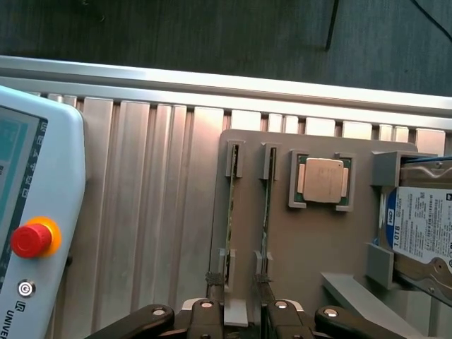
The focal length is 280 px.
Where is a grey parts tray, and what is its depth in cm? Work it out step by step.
Pixel: (319, 238)
Edges: (213, 222), (376, 235)
Size in pixels = sqrt((376 - 213)^2 + (235 - 222)^2) = 164 px
True size ≈ 16.9 cm
Distance = focal length * true size / size in pixels = 280 * 16.9 / 164 = 28.9 cm
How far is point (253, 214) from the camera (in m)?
0.29
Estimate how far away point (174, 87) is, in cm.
30.3
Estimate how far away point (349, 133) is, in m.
0.30
